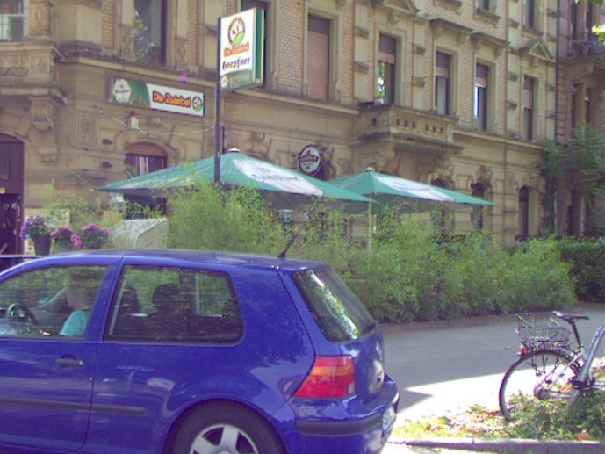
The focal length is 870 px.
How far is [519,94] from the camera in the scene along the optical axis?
31.4m

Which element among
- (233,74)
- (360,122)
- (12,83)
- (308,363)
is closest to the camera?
(308,363)

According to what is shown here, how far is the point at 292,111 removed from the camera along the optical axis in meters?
22.6

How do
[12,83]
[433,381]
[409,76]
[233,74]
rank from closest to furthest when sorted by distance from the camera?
[433,381] < [233,74] < [12,83] < [409,76]

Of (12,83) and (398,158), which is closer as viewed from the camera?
(12,83)

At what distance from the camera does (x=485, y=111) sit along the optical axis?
101 ft

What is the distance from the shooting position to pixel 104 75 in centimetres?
1781

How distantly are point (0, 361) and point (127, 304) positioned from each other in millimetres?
875

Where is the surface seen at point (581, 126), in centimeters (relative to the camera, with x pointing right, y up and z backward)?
(943, 329, -3233)

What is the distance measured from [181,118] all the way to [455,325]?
739 centimetres

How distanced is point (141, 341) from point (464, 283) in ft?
43.1

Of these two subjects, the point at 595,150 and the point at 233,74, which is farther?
the point at 595,150

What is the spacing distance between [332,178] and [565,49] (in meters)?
16.7

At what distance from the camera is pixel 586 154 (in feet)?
106

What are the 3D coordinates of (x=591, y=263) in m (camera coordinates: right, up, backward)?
(6.99, -0.91, -23.04)

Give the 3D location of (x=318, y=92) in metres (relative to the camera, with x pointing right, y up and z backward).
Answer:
(0.36, 3.43, -23.76)

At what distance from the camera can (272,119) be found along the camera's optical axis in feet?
72.3

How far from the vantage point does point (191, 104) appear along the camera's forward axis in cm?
1941

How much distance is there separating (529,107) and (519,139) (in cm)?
259

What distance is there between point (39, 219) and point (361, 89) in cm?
1267

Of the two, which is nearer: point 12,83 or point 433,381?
point 433,381

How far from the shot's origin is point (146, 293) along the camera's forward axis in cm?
527

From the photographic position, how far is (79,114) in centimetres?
1729
